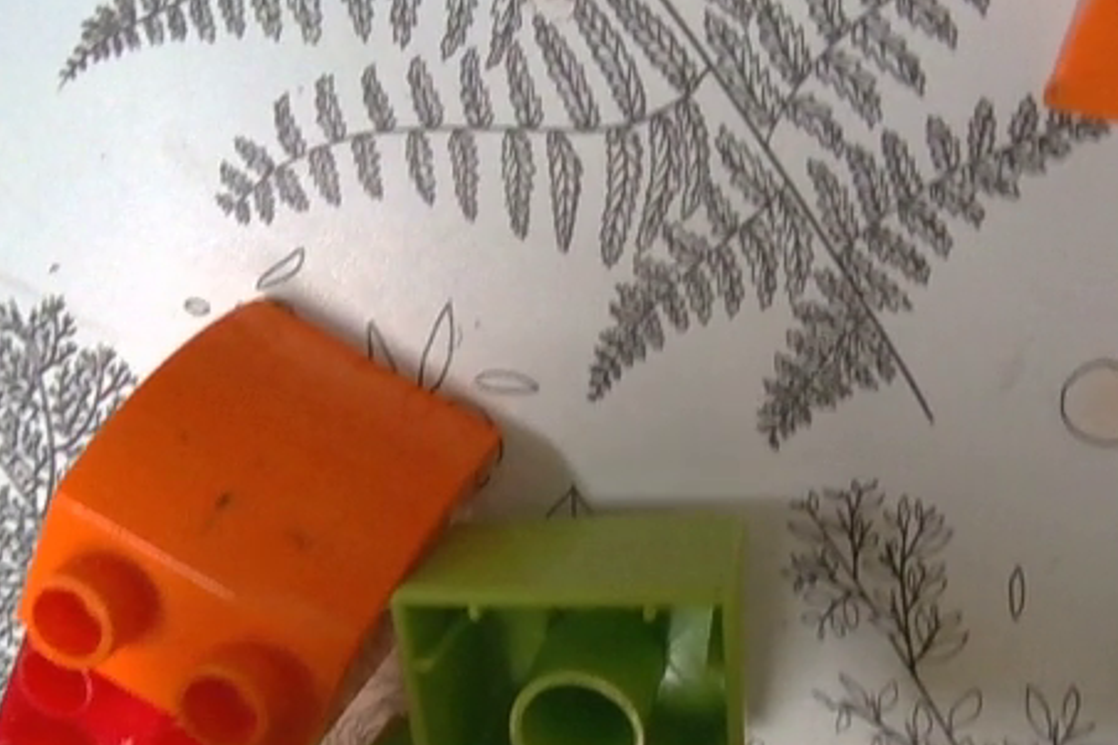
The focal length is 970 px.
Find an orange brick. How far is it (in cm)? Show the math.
Position in the image: (228, 540)
Opposite edges: (138, 696), (351, 350)
Apparent size = sqrt((351 - 138)**2 + (696 - 350)**2) = 406 px
Real size ~ 4.0 cm
Depth = focal length * real size / apparent size = 970 * 4.0 / 406 = 9.6 cm
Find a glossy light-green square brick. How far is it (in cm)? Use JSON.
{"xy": [570, 647], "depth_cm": 9.4}
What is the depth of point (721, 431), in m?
0.102
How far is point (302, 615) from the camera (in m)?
0.087
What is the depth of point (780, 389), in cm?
10.0
